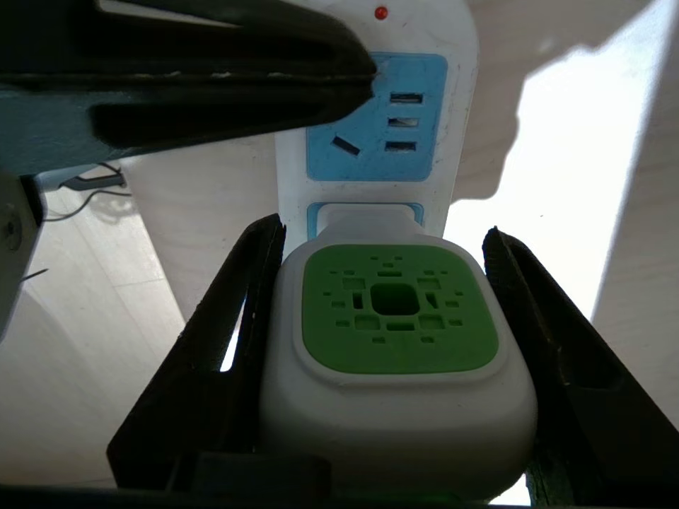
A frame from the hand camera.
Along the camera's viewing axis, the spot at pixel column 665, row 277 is 0.207 m out.
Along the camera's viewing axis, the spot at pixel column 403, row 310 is 0.089 m out.
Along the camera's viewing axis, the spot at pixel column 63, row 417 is 1.531 m out.
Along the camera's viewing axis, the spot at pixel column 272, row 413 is 0.071 m out.
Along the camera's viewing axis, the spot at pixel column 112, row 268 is 1.186 m out.
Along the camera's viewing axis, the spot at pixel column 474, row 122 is 0.166 m out.
